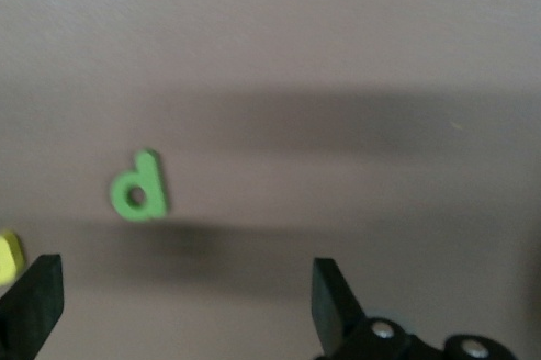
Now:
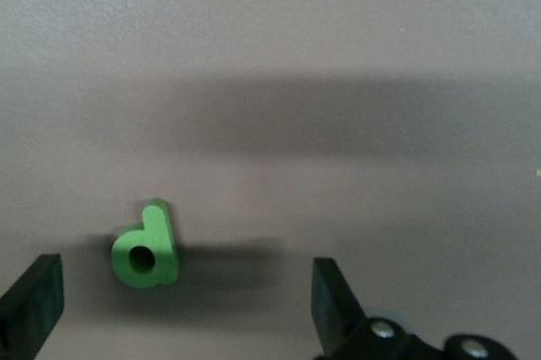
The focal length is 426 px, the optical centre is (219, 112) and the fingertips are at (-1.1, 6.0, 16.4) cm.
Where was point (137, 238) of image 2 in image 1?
[131, 178]
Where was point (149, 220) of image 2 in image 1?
[141, 163]
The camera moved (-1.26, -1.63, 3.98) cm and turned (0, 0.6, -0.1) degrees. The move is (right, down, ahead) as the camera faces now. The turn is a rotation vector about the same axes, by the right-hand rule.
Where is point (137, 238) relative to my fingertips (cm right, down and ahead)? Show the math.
Match in image 1: (131, 178)
Lens distortion: small
Without the rotation = (131, 178) rotated by (0, -0.6, 0.1) degrees = (126, 178)
Shift in y = 178 - 238 = -60 px
Pixels from centre = 178 - 112 = 66 px
Depth = (focal length * move down - pixels from centre * move ahead) / shift = (426 * (-1.63) - 66 * 3.98) / (-60) = (-694.38 - 262.68) / (-60) = -957.06 / (-60) = 16.0 cm
Right of the camera = (x - centre x) * depth / focal length = (137 - 219) * 16.0 / 426 = -3.1 cm
Down from the camera = (y - centre y) * depth / focal length = (238 - 112) * 16.0 / 426 = 4.7 cm
Offset = (right, down, depth) - fingertips = (-3.1, 4.7, 16.0) - (-1.1, 6.0, 16.4) = (-2.0, -1.3, -0.4) cm
Between the fingers? maybe
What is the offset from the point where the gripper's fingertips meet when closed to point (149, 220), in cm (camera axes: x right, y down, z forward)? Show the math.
Match in image 1: (141, 163)
Lens distortion: small
Without the rotation = (141, 163) rotated by (0, -0.6, 0.1) degrees = (136, 163)
Shift in y = 163 - 220 = -57 px
Pixels from centre = 163 - 112 = 51 px
Depth = (focal length * move down - pixels from centre * move ahead) / shift = (426 * (-1.63) - 51 * 3.98) / (-57) = (-694.38 - 202.98) / (-57) = -897.36 / (-57) = 15.7 cm
Right of the camera = (x - centre x) * depth / focal length = (149 - 219) * 15.7 / 426 = -2.6 cm
Down from the camera = (y - centre y) * depth / focal length = (220 - 112) * 15.7 / 426 = 4.0 cm
Offset = (right, down, depth) - fingertips = (-2.6, 4.0, 15.7) - (-1.1, 6.0, 16.4) = (-1.5, -2.0, -0.7) cm
Between the fingers? no
